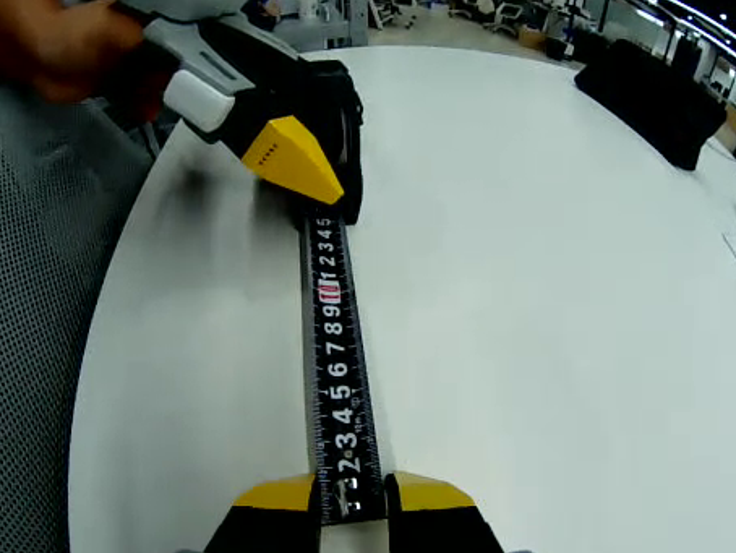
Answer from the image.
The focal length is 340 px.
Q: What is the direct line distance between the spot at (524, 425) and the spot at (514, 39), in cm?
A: 471.5 cm
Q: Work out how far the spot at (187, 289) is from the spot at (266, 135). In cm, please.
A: 9.7 cm
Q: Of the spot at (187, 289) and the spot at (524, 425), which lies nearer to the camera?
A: the spot at (524, 425)
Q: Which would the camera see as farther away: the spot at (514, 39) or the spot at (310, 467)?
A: the spot at (514, 39)
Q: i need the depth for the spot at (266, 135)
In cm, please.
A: 14.3 cm
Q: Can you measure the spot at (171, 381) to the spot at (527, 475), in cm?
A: 17.1 cm
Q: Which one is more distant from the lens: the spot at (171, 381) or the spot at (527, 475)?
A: the spot at (171, 381)
